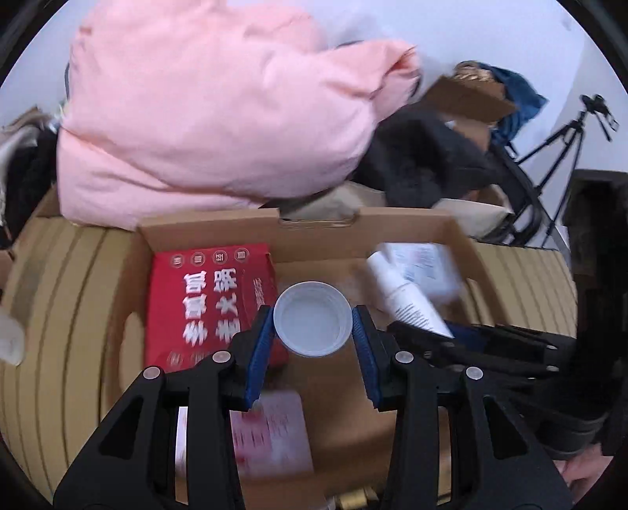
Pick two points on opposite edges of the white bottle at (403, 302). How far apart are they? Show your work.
True span ≈ 3.3 cm
Opposite edges: (390, 314), (420, 289)
Span in pixels = √((420 − 390)² + (314 − 289)²) = 39 px
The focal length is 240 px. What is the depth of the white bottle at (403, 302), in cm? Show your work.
Depth = focal length × true span ÷ span in pixels = 240 × 3.3 ÷ 39 = 20.3 cm
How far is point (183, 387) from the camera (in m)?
0.064
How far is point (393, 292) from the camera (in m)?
0.198
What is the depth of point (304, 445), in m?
0.130
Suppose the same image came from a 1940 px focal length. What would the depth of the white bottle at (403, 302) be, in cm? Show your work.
Depth = focal length × true span ÷ span in pixels = 1940 × 3.3 ÷ 39 = 164.2 cm
